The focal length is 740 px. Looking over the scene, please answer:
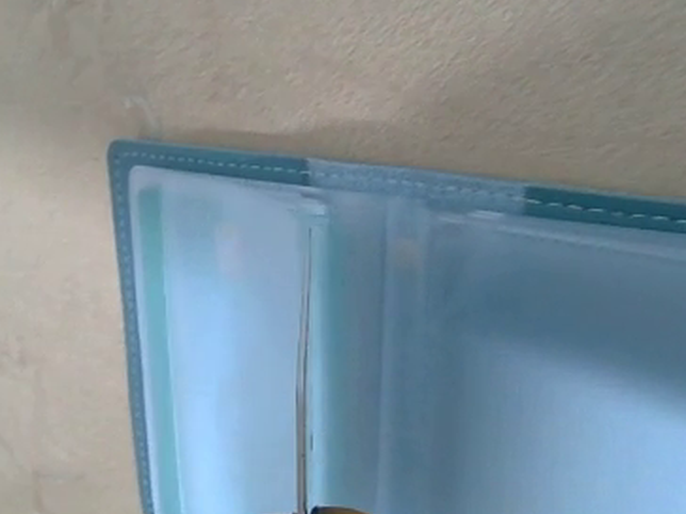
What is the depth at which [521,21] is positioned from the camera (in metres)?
0.115

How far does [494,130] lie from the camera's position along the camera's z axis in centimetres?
12.2

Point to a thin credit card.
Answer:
(304, 362)

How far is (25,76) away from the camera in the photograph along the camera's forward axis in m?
0.192

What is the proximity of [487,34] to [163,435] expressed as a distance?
120mm

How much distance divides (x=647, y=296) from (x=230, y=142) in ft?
0.286

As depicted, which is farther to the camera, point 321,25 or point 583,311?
point 321,25

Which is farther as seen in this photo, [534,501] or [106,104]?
[106,104]

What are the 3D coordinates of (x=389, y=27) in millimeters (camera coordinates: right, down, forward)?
(8, -39, 128)

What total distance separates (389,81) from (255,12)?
0.033m

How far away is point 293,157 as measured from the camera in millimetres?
144

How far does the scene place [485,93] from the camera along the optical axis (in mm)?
121

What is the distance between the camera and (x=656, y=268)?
0.107 meters

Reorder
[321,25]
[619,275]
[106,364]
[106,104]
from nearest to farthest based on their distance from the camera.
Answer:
[619,275]
[321,25]
[106,104]
[106,364]

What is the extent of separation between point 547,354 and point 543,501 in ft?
0.086

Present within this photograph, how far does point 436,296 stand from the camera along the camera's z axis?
12.7cm

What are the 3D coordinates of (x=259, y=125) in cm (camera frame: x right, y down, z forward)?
(-1.7, -2.7, 15.0)

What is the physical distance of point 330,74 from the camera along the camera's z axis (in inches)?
5.41
